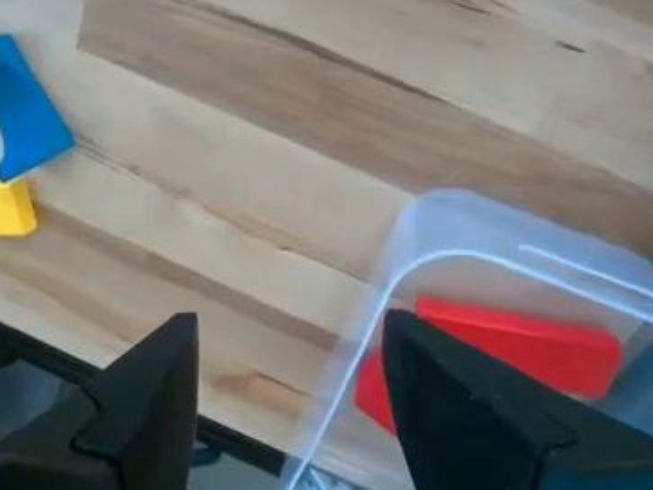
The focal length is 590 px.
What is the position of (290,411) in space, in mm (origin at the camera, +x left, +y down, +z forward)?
(22, 97, 343)

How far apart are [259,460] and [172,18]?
0.262 metres

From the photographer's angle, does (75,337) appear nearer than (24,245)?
No

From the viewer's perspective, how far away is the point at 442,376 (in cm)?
8.3

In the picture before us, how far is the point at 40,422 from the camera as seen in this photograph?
0.062 m

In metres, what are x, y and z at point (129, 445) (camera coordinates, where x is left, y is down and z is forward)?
(0.021, 0.021, 0.060)

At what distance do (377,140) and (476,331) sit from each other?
0.326ft

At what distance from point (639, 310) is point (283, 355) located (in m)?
0.176

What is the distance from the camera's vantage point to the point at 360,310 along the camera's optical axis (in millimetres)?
309

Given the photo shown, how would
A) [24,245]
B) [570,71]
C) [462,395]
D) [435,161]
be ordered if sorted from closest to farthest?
[462,395] < [570,71] < [435,161] < [24,245]

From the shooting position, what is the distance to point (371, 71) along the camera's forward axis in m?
0.257

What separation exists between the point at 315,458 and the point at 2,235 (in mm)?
225

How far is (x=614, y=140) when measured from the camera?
0.261 metres

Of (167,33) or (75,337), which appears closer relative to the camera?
(167,33)

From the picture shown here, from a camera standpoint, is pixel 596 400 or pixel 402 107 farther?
pixel 596 400

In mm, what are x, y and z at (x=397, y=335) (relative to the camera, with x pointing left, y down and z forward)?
(-11, 15, 99)

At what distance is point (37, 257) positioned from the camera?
313 mm

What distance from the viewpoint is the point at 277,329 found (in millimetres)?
319

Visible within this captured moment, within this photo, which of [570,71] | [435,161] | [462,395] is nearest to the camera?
[462,395]

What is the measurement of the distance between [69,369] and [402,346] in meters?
0.308

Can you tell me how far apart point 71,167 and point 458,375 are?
261 millimetres

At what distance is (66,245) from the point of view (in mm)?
308

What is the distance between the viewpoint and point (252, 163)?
279mm
